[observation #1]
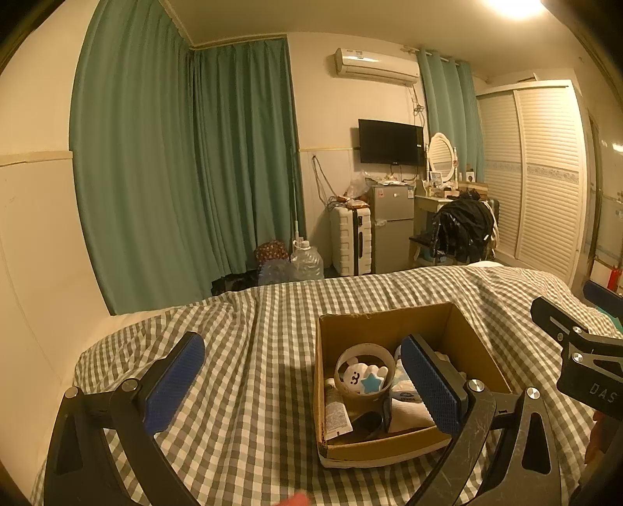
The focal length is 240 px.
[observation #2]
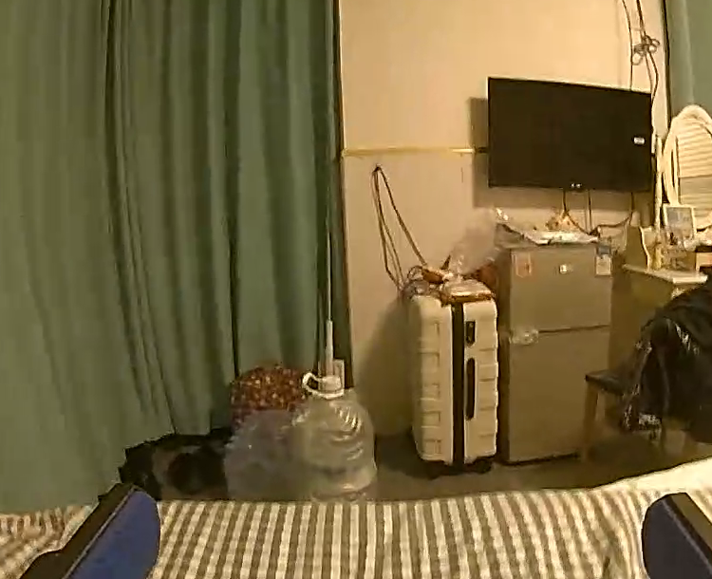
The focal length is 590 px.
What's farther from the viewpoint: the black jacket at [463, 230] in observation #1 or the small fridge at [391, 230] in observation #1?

the small fridge

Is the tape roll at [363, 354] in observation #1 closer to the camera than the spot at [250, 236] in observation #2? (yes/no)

yes

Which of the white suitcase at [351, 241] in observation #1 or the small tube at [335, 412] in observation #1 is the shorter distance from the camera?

the small tube

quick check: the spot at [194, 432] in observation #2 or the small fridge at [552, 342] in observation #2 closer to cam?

the small fridge at [552, 342] in observation #2

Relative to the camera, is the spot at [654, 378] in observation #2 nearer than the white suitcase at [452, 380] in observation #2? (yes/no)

yes

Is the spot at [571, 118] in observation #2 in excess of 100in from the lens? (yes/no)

no

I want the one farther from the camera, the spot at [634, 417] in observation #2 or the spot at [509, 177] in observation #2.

the spot at [509, 177] in observation #2

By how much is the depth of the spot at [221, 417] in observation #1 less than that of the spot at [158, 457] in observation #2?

76.3in

